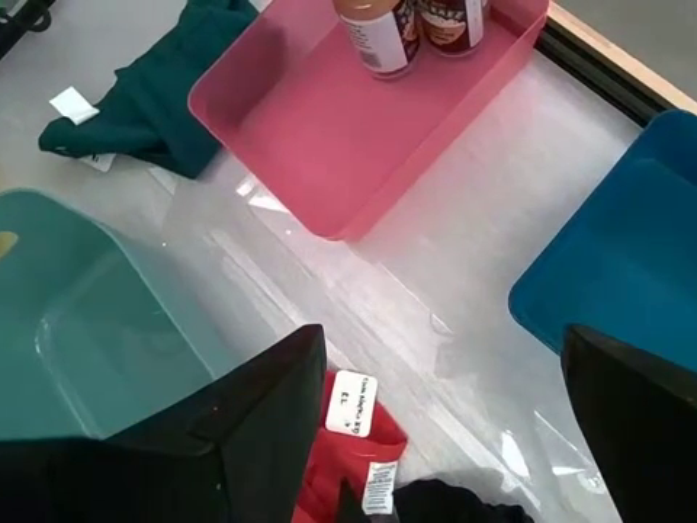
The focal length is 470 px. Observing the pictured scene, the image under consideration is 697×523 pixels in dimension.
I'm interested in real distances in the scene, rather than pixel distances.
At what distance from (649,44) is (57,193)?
4.539 ft

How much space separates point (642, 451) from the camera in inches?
2.79

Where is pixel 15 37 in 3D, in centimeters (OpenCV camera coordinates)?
(-37.1, -25.2, 57.7)

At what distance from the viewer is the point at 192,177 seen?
0.48m

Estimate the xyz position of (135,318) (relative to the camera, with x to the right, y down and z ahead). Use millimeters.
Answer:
(-198, 54, 470)

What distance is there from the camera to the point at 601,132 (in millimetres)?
372

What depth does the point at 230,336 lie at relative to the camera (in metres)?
0.44

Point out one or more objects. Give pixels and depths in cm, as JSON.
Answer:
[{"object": "blue bin", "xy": [686, 276], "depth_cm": 33.7}]

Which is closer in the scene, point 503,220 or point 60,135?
point 503,220

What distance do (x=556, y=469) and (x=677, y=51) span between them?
4.243ft

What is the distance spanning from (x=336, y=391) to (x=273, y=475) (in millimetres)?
320

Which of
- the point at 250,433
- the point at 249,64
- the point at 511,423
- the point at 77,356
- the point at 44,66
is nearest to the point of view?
the point at 250,433

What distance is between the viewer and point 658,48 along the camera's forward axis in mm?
1165

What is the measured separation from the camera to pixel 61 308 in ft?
1.61

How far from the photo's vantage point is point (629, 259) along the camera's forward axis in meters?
0.35

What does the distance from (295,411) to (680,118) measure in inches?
13.43

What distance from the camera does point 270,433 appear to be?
75 millimetres

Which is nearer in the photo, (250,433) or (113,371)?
(250,433)
